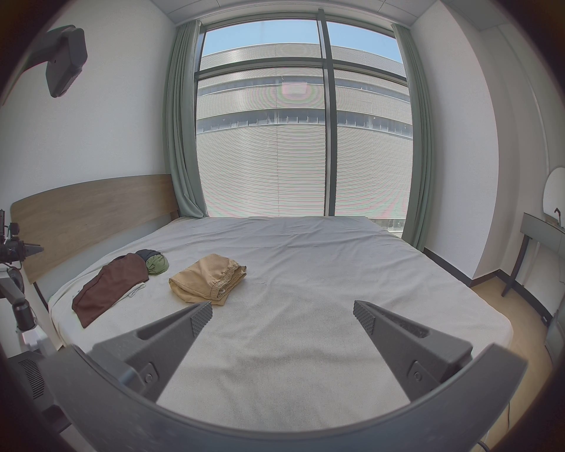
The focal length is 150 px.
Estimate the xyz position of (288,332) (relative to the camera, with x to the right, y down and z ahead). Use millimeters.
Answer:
(17, 266, 338)

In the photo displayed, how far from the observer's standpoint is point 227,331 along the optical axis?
33.8cm

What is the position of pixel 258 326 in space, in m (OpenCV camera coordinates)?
(-0.061, 0.263, 0.356)

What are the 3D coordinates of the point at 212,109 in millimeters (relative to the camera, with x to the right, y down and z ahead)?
(-710, -1207, 1257)

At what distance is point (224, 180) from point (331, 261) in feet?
4.266

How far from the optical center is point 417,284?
43.8 centimetres

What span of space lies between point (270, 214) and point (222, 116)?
1.145 m

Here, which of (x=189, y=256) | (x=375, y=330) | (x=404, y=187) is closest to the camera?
(x=375, y=330)

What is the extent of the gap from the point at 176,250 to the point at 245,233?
45.6cm

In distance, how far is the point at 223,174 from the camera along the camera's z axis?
1.447 m

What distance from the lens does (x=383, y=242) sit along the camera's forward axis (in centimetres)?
83.3

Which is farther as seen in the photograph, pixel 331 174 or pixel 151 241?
pixel 331 174

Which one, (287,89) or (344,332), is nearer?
(344,332)

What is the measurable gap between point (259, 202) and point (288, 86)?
1.254 metres

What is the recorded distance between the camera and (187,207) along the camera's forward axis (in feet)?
4.557

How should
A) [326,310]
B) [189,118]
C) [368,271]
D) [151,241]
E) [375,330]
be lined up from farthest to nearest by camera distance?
[189,118] > [151,241] > [368,271] > [326,310] > [375,330]

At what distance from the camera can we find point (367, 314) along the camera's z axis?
7.7 centimetres

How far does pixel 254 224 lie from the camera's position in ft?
4.066

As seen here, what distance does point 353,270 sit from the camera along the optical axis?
0.580 m

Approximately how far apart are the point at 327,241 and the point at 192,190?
1354mm

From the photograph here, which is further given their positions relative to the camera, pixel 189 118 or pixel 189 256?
pixel 189 118

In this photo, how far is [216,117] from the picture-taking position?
1.281 metres

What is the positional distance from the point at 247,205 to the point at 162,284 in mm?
1162
